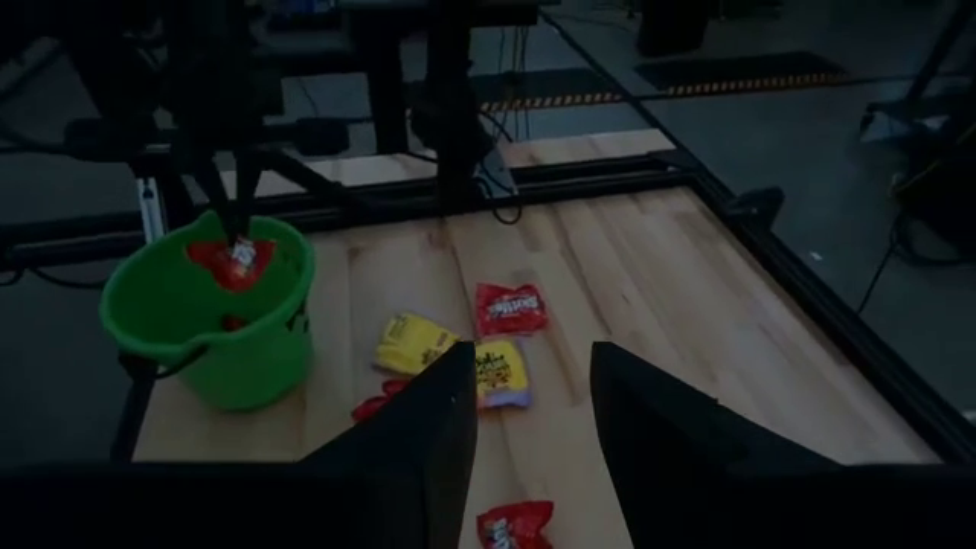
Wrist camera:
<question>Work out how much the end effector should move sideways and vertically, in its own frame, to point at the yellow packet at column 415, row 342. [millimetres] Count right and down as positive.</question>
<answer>(-92, 192)</answer>
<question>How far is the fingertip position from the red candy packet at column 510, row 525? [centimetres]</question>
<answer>32.7</answer>
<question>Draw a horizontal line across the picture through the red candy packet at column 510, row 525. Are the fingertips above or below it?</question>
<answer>above</answer>
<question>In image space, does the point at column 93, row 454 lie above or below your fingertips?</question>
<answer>below</answer>
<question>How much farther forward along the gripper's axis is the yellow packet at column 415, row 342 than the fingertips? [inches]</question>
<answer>14.5</answer>
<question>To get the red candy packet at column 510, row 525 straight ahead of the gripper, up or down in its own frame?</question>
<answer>down</answer>
